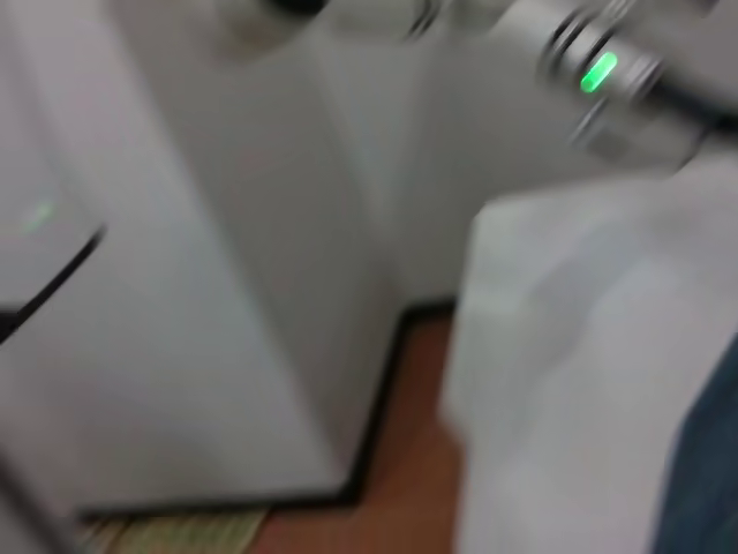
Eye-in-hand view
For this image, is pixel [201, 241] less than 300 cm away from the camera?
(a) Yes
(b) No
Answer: a
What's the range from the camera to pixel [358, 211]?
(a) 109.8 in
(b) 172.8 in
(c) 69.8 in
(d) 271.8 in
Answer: c
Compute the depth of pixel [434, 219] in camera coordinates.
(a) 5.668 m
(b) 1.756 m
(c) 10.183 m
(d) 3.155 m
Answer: b
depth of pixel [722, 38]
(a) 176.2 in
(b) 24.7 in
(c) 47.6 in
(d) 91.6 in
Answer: c
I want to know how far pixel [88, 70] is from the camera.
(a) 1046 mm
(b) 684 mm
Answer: a
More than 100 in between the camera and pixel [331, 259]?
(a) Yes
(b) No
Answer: b
